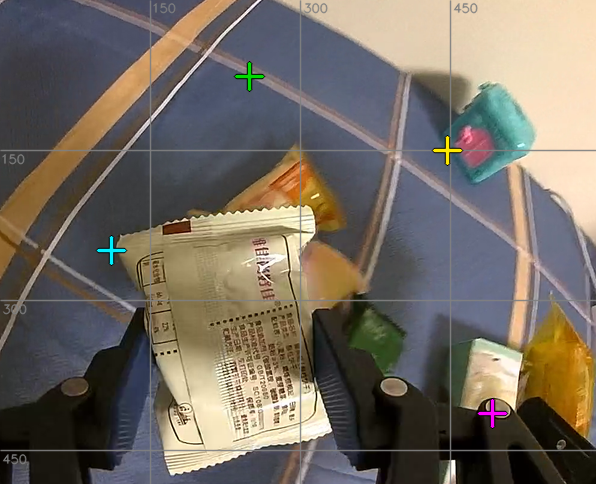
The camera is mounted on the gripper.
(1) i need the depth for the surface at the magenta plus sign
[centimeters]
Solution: 7.0
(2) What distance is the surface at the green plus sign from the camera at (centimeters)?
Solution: 30.2
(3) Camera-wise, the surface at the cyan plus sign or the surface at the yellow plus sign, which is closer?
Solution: surface at the cyan plus sign
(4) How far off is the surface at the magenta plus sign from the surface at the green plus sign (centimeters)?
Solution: 30.9
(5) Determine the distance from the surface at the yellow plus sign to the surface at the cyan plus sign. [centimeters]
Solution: 35.8
